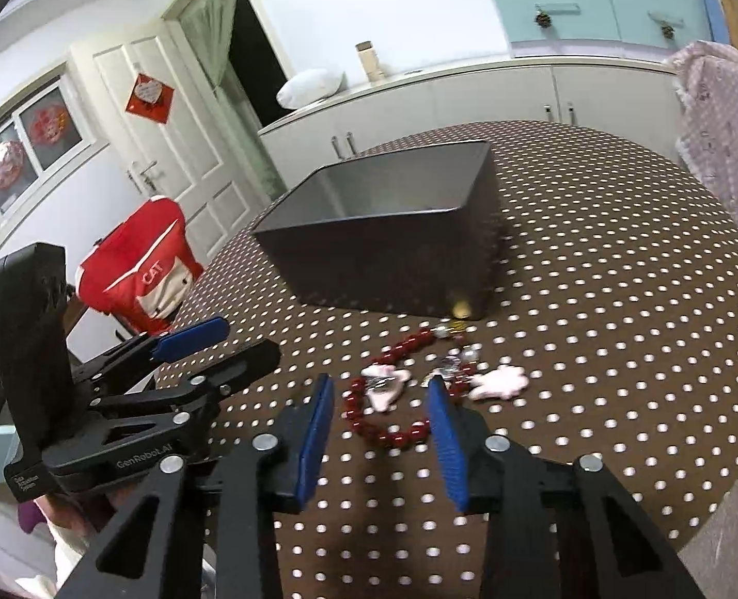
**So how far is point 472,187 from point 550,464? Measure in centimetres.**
The segment joining point 472,187 and point 550,464 has a length of 11.7 centimetres.

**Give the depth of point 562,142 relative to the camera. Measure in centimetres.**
The range from the camera to point 562,142 is 28.9 centimetres.

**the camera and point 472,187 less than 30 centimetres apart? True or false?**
True.

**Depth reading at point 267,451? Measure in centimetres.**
In this image, the depth of point 267,451 is roughly 7.2 centimetres.

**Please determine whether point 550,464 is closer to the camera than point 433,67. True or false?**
True.

